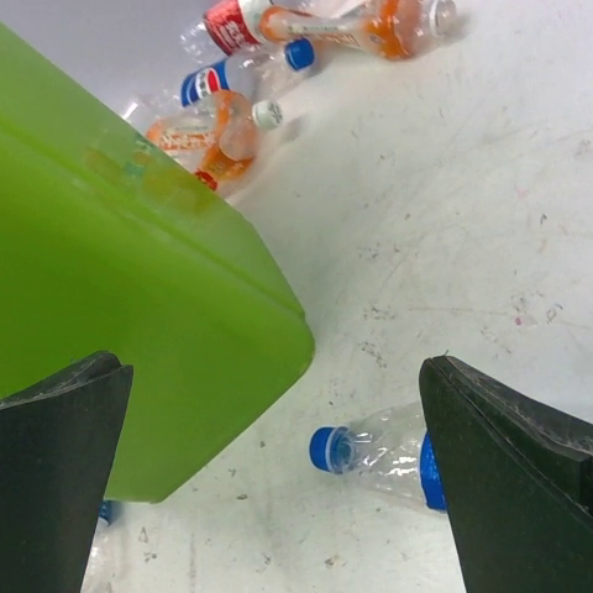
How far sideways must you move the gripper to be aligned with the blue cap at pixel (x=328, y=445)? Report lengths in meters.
Should be 0.033 meters to the right.
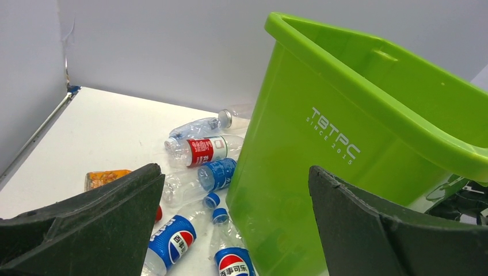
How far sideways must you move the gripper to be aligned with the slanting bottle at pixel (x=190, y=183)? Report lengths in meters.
Should be 0.108 meters to the left.
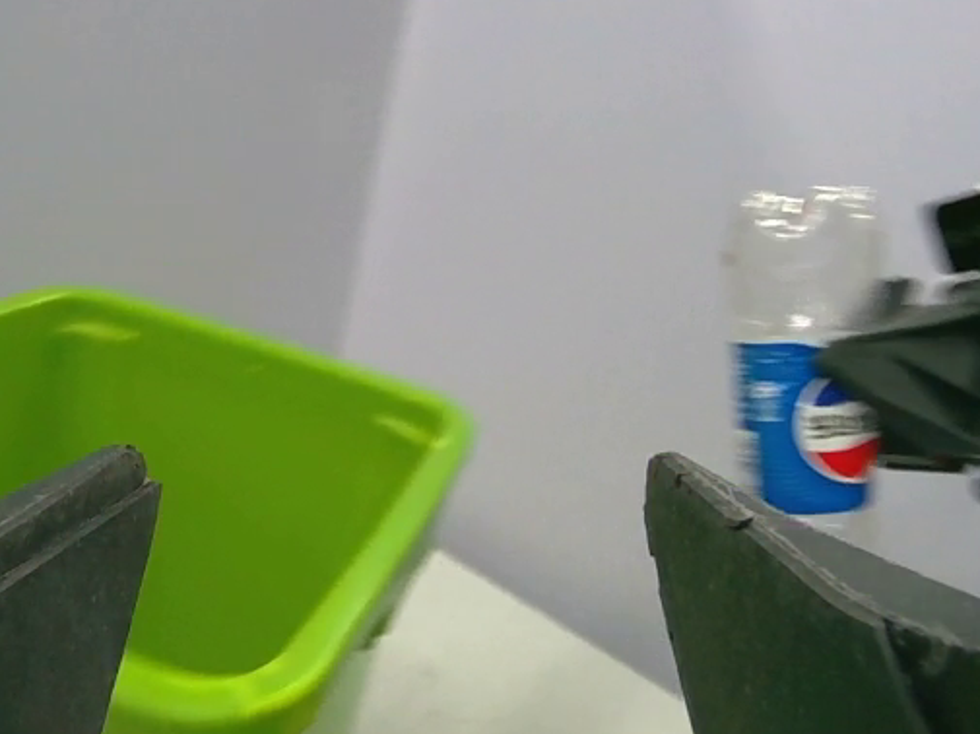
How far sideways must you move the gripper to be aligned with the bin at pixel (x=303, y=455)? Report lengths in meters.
Should be 0.073 meters to the left.
